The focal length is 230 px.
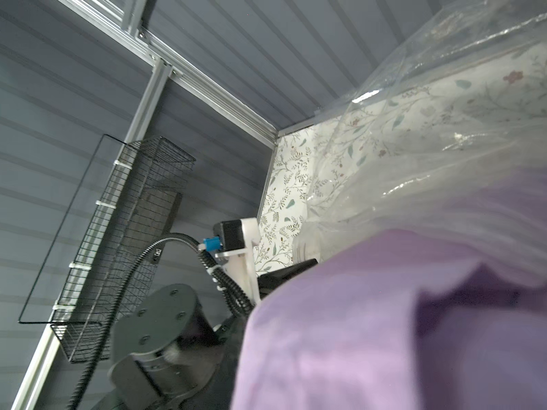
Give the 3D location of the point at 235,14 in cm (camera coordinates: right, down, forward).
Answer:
(-7.7, -35.6, 45.2)

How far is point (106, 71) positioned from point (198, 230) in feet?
1.319

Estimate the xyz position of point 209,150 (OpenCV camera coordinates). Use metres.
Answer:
(-0.183, -0.144, 0.634)

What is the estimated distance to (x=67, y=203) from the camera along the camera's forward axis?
0.442m

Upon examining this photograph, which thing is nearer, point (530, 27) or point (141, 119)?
point (530, 27)

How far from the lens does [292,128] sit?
73.2cm

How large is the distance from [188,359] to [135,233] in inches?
16.58

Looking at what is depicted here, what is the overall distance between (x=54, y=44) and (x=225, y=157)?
418mm

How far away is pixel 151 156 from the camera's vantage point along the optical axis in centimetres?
54.1

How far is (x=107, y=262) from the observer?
1.579ft

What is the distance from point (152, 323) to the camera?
16.6 centimetres

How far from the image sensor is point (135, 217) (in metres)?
0.502

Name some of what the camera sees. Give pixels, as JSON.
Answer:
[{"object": "black wire basket", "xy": [126, 248]}, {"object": "cloth", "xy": [402, 337]}, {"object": "film", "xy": [439, 159]}]

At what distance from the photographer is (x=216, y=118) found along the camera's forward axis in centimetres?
64.9

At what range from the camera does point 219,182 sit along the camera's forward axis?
652 mm

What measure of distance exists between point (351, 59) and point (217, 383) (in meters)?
0.558

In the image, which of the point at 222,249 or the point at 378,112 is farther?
the point at 378,112
